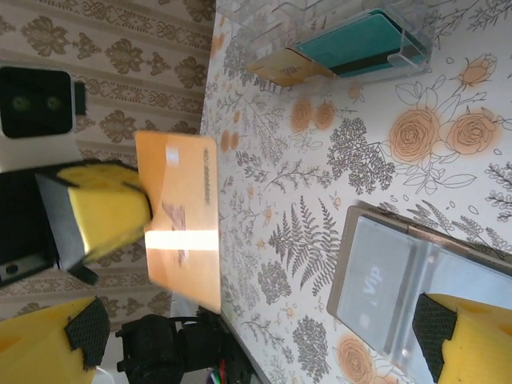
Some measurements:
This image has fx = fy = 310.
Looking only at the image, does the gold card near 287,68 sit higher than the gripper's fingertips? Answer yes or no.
Yes
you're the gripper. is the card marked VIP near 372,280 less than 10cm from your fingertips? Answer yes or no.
No
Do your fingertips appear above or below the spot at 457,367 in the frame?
Above
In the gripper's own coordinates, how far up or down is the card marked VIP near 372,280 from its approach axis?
9.6cm down
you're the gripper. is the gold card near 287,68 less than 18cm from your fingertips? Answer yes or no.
No
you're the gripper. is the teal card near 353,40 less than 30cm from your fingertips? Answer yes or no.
Yes
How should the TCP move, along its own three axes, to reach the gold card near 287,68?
3.1cm right, 5.1cm up and 27.7cm forward
